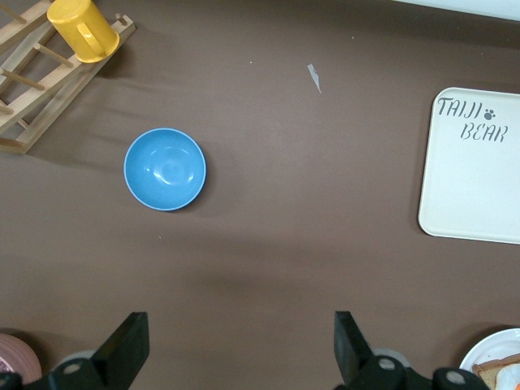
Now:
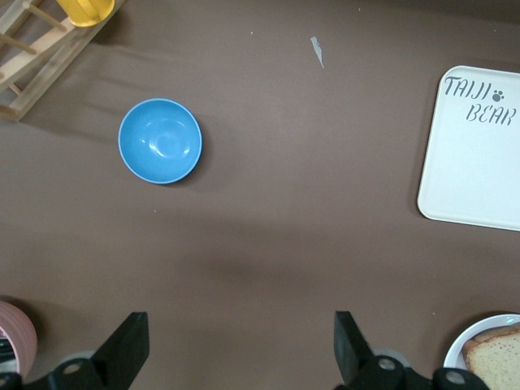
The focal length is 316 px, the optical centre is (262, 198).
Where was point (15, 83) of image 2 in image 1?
[23, 118]
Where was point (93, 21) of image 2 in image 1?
[100, 57]
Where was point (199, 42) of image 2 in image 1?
[200, 73]
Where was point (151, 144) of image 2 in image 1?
[156, 172]
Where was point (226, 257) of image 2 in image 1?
[232, 280]
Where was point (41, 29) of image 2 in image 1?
[48, 66]
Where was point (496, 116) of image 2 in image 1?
[489, 134]
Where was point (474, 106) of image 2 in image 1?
[468, 125]
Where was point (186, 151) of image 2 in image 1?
[190, 177]
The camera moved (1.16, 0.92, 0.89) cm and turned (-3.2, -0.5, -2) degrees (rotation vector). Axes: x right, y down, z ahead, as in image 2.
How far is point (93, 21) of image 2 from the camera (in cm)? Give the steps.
Same point in image 1: (100, 57)
Lens distortion: small
Corrected for the turn = (100, 57) rotated by (3.2, 0.5, 2) degrees = (104, 30)
Disparity in x = 104 − 93 = 11 px
Pixels from centre = 104 − 262 = -158 px
Depth = (focal length × move right − pixels from centre × move ahead) ÷ disparity = (316 × 1.16 − (-158) × 0.89) ÷ 11 = (366.56 − (-140.62)) ÷ 11 = 507.18 ÷ 11 = 46.1 cm
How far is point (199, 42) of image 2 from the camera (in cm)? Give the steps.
Same point in image 1: (200, 73)
Lens distortion: small
Corrected for the turn = (200, 73) rotated by (3.2, 0.5, 2) degrees = (206, 50)
Disparity in y = 50 − 42 = 8 px, too small to triangulate
Estimated depth ≈ 53.4 cm
